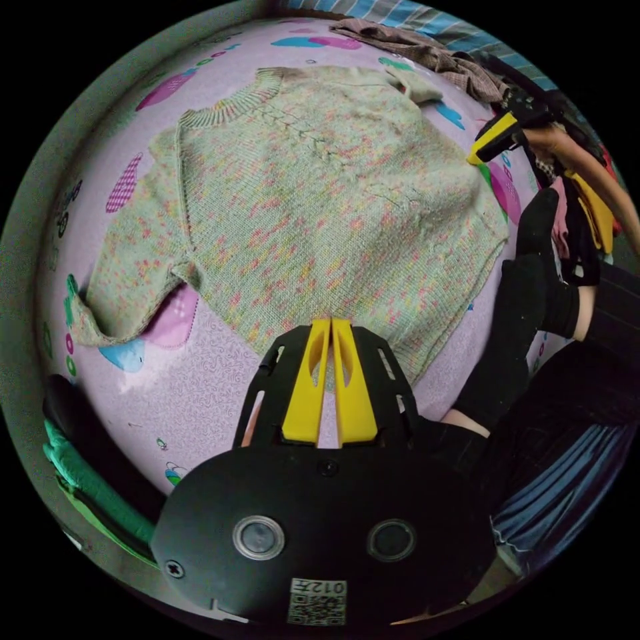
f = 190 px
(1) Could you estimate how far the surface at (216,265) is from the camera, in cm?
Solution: Roughly 15.3cm.
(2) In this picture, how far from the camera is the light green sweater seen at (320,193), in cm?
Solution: Roughly 15.1cm.
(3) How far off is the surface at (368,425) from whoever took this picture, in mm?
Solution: Roughly 64mm.
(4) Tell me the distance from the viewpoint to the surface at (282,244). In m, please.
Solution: Roughly 0.156m.
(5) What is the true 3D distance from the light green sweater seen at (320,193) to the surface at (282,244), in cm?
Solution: Roughly 6.2cm.
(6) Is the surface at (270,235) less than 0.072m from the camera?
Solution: Nope.
